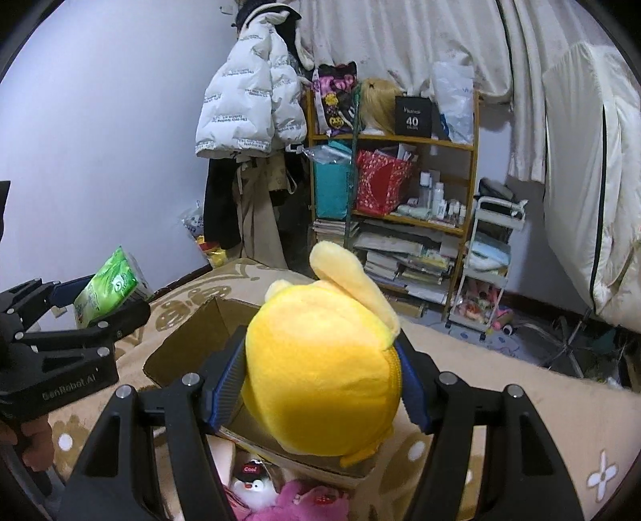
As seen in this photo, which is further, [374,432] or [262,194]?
[262,194]

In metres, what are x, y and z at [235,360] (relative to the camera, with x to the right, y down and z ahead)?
(-0.033, 0.037, 0.089)

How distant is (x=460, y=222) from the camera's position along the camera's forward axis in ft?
2.808

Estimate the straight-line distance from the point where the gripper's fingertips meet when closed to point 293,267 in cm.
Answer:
120.2

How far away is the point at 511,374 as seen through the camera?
28.8 centimetres

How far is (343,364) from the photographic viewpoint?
87 millimetres

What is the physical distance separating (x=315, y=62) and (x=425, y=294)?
124.6cm

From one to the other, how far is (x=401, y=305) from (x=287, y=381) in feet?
3.494

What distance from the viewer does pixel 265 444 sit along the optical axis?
0.763 feet

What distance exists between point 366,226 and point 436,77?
0.725 meters

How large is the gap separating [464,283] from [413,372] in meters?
1.164

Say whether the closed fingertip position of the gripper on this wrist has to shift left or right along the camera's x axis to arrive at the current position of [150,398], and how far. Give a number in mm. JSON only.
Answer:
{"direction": "left", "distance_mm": 60}

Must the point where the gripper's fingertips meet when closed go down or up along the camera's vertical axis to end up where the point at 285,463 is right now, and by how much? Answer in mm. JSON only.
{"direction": "down", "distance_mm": 137}

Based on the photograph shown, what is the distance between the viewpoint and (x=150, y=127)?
33.69 inches

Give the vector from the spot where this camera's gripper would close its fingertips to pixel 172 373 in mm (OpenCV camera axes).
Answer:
(-178, 92, 109)

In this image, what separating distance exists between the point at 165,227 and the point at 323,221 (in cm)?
81.4

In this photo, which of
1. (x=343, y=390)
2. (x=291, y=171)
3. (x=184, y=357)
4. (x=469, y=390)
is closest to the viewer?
(x=469, y=390)

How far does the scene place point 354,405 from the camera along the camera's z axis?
0.283ft

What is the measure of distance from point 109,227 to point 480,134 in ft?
5.780

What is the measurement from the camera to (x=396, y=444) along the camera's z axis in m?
0.231

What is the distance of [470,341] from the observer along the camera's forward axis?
86.2 centimetres

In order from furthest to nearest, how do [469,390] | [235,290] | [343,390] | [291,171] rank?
[291,171], [235,290], [343,390], [469,390]

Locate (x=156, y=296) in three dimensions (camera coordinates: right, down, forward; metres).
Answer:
(-0.892, 0.168, 1.139)

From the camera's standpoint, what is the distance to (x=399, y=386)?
8.9 centimetres

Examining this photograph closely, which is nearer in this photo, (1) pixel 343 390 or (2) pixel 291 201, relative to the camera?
(1) pixel 343 390

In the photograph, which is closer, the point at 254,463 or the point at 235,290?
the point at 254,463

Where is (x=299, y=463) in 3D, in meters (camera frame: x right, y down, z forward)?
(-0.014, 0.144, 0.138)
